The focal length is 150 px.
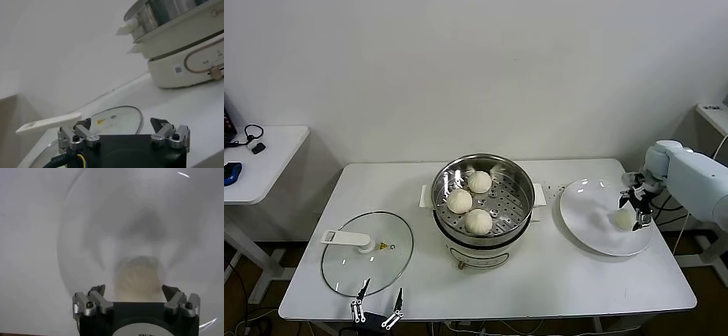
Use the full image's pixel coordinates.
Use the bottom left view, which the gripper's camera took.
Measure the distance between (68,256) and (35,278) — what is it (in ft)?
0.25

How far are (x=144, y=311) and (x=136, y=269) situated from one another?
116mm

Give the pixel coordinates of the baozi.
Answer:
[137, 279]

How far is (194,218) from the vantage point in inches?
9.53

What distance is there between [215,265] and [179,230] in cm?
9.2

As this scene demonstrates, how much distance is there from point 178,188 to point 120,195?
94 millimetres

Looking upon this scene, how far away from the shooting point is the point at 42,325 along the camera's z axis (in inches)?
11.39

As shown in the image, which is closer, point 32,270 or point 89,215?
point 89,215

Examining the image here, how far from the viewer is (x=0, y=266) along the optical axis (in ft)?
0.93

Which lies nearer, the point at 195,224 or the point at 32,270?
the point at 195,224

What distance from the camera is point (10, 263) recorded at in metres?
0.28

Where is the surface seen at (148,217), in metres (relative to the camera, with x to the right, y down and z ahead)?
(0.061, -0.057, 0.248)

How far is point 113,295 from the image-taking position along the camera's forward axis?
0.27 m

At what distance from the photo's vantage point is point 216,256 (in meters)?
0.25

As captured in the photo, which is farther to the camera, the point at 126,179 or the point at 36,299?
the point at 36,299

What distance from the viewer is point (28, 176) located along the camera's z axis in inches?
10.27

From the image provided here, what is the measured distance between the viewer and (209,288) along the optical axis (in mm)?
255

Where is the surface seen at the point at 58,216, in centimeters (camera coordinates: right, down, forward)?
(-8.9, -5.9, 26.4)
